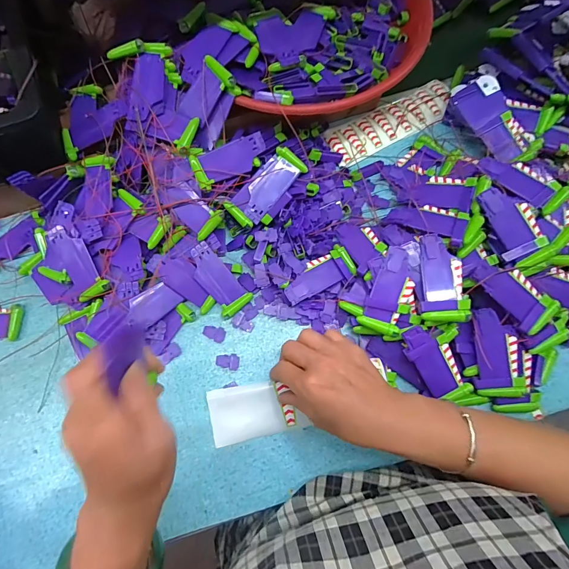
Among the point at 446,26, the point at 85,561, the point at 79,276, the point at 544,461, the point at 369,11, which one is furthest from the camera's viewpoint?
the point at 446,26

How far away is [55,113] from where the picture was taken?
37.0 centimetres

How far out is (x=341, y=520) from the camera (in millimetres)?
261

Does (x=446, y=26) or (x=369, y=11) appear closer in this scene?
(x=369, y=11)

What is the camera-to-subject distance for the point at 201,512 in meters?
0.35

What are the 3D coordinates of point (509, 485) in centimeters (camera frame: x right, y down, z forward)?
(18.2, 16.5, 30.1)

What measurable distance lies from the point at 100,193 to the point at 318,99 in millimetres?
268

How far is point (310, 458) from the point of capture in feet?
1.21

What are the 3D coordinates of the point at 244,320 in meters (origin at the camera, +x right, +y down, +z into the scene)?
(-0.049, 0.043, 0.400)

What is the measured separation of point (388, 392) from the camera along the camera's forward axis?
12.76 inches

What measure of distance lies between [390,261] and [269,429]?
8.78 inches

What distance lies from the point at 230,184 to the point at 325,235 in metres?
0.13

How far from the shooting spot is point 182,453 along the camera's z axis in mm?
362

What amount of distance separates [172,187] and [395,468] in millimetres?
384

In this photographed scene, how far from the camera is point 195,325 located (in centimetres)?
39.5

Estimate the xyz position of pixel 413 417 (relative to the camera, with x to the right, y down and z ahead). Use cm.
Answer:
(11.1, 11.6, 31.1)

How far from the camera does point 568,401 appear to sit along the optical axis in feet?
1.30

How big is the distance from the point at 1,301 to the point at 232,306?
28.8 cm

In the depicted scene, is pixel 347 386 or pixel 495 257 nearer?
pixel 347 386

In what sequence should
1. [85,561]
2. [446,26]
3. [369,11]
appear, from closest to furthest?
[85,561]
[369,11]
[446,26]

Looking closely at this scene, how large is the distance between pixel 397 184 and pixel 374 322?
0.19 meters

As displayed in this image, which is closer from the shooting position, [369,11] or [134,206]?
[134,206]

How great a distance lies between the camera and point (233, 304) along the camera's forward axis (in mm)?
392
